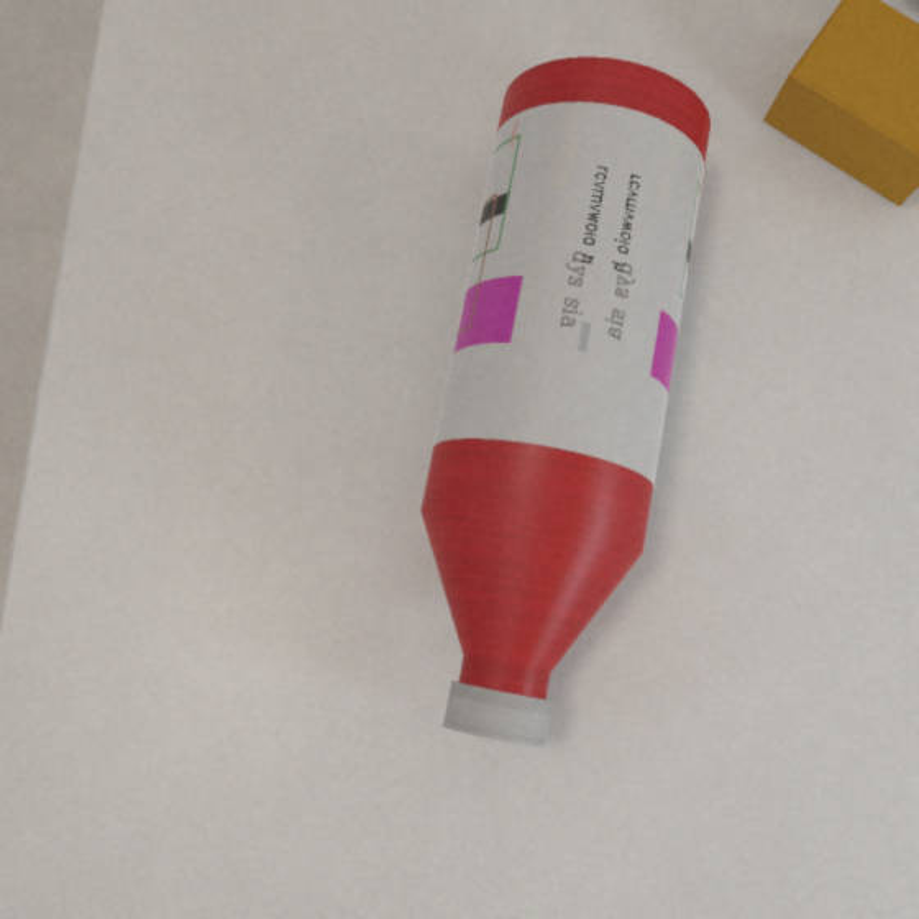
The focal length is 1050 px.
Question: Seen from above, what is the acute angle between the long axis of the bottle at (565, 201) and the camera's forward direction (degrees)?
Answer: 10°

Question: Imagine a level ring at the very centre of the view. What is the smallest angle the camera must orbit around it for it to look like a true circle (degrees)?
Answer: 11°

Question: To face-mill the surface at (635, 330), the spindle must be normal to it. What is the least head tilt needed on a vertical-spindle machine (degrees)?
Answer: 32°

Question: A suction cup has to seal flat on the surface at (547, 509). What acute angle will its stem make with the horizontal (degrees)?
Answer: 88°

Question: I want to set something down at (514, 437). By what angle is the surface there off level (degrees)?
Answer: 19°

